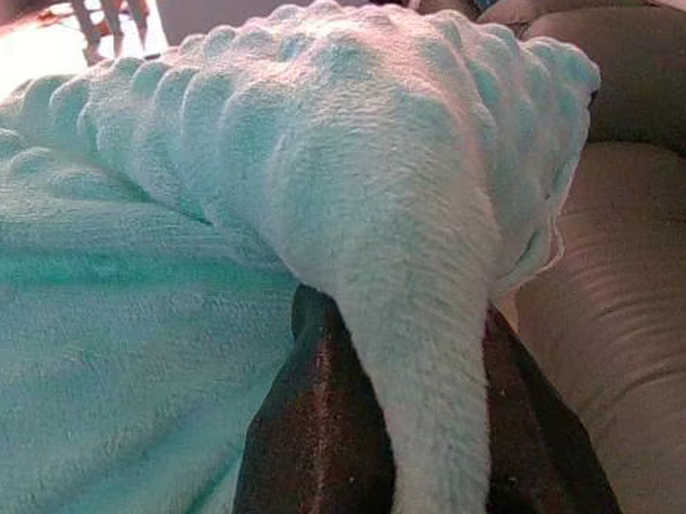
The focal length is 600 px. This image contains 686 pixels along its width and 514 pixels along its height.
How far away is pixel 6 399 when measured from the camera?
0.098 metres

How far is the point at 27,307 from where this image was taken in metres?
0.106

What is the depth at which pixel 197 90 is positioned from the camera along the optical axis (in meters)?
0.101

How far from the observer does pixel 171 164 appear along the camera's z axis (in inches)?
4.18

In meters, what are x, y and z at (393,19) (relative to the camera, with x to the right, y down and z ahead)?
(0.010, -0.047, 0.116)

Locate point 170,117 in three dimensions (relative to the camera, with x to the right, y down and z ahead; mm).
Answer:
(-32, -26, 109)

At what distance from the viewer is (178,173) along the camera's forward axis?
0.103 metres

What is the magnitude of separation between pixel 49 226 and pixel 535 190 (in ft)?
0.305

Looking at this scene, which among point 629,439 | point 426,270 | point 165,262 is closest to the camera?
point 426,270

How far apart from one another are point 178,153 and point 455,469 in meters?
0.070

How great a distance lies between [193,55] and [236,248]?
5.2 centimetres

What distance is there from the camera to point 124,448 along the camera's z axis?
0.312ft

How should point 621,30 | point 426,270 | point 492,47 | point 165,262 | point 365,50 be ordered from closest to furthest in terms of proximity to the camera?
point 426,270
point 365,50
point 165,262
point 492,47
point 621,30

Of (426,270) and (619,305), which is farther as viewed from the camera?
(619,305)

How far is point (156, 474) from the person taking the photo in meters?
0.094

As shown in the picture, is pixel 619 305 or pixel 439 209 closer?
pixel 439 209

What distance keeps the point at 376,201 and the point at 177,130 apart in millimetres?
55

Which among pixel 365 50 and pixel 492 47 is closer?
pixel 365 50

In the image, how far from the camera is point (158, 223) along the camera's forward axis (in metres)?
0.105

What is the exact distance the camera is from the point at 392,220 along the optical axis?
6.3 cm

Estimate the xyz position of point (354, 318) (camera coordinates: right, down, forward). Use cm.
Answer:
(0.1, 0.7, 6.4)

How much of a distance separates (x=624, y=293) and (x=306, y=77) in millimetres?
641

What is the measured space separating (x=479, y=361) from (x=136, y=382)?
0.063m
